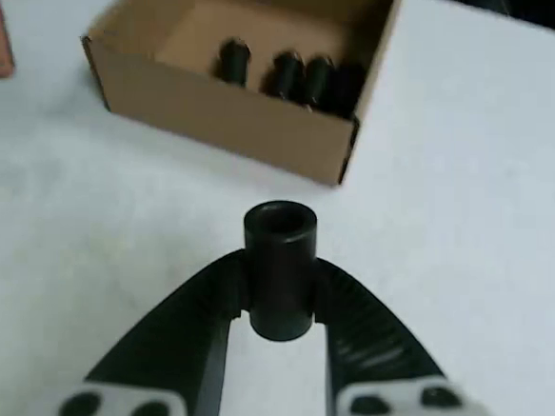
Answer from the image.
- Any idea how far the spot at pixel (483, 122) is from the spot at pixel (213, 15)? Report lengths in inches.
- 8.4 in
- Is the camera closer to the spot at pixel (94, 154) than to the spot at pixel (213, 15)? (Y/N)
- Y
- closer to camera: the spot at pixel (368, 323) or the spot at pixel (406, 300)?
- The spot at pixel (368, 323)
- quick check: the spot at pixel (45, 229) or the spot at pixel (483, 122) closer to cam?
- The spot at pixel (45, 229)
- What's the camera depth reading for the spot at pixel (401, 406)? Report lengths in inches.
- 2.9 in
